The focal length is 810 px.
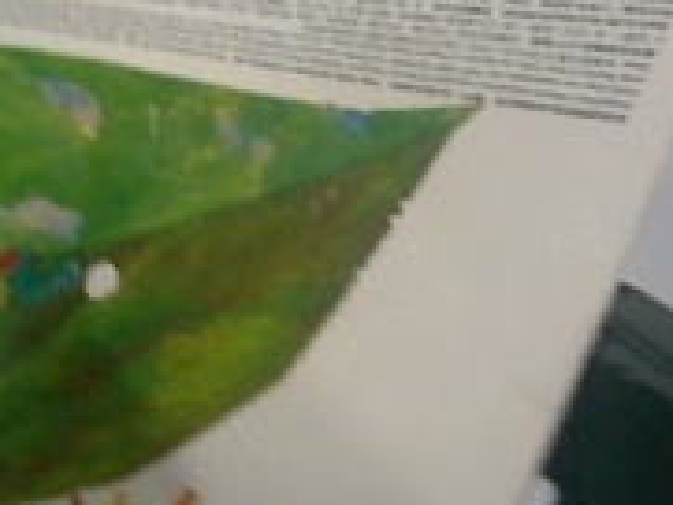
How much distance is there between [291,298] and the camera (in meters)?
0.092

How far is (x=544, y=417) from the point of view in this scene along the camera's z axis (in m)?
0.083

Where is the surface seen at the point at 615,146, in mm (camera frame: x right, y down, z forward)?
(29, -11, 96)

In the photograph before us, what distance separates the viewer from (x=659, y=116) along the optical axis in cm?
9.7

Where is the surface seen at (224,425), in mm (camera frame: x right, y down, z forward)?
(-12, 18, 86)

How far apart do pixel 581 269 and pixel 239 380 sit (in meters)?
0.037

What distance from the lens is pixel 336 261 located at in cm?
9.3

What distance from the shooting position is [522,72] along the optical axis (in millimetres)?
102

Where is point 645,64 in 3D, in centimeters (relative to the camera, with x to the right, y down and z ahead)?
(3.3, -2.1, 10.0)

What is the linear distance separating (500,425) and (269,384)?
23mm

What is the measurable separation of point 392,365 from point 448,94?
0.035 metres

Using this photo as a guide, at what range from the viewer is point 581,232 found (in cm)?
9.1

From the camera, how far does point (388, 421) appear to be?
84mm

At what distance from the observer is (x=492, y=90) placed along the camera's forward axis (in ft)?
0.331

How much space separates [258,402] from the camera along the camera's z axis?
0.087 meters
